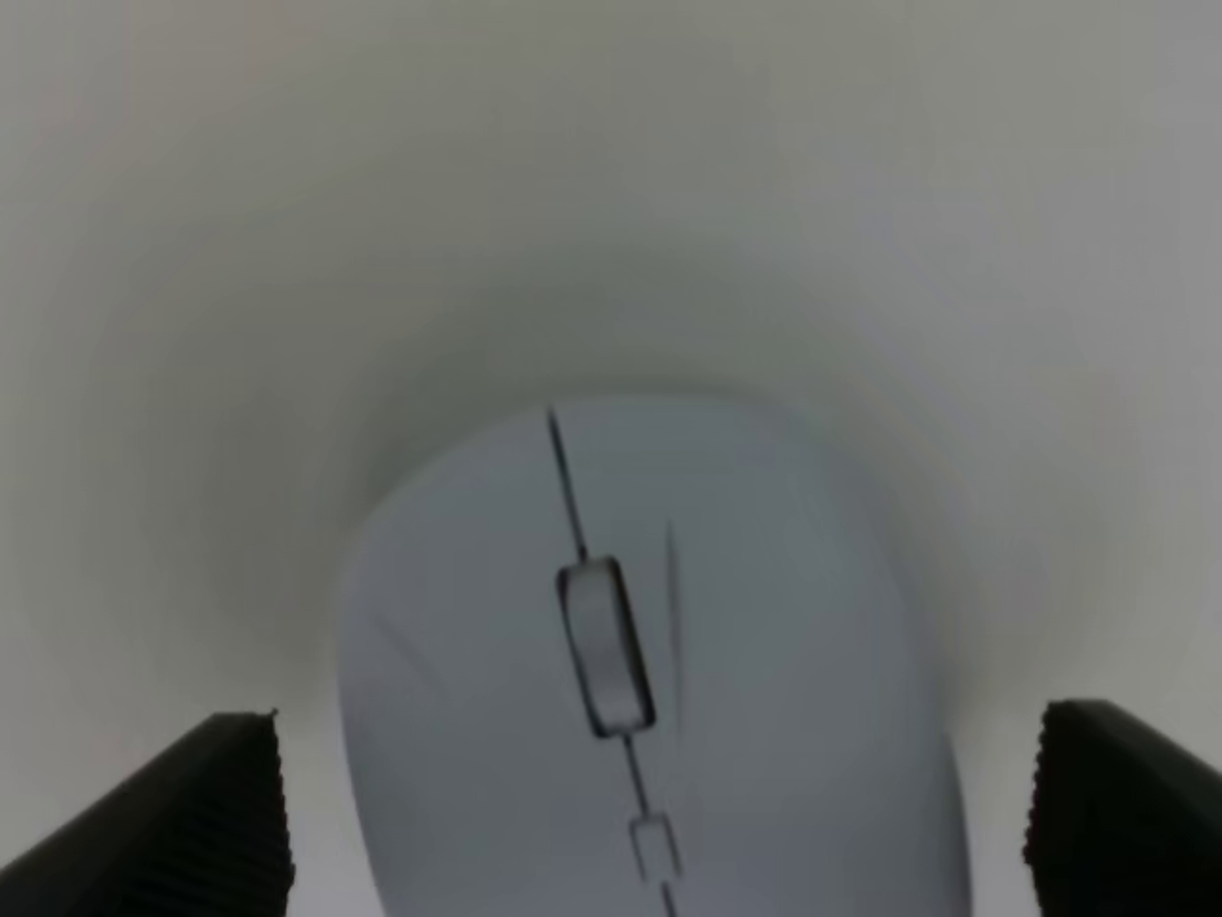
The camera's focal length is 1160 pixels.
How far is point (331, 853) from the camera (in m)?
0.135
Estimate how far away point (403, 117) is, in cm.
11.1
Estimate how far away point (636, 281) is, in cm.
11.6
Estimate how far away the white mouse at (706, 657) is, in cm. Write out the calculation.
Actual size ≈ 5.8 cm
Edge pixels: (340, 657), (925, 657)
Size in pixels = 925 − 340 = 585 px
Distance from the camera = focal length × actual size ÷ size in pixels = 1160 × 5.8 ÷ 585 = 11.5 cm
